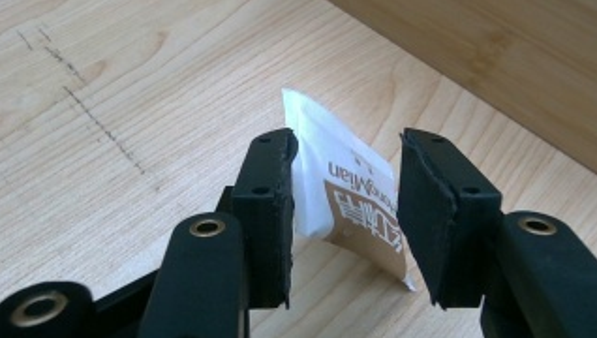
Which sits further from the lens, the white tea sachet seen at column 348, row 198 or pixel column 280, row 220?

The white tea sachet seen at column 348, row 198

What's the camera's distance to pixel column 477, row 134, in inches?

7 in

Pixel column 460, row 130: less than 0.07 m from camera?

No

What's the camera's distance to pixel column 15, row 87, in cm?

19 cm

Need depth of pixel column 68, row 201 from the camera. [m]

0.16 m

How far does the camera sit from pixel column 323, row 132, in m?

0.11 m

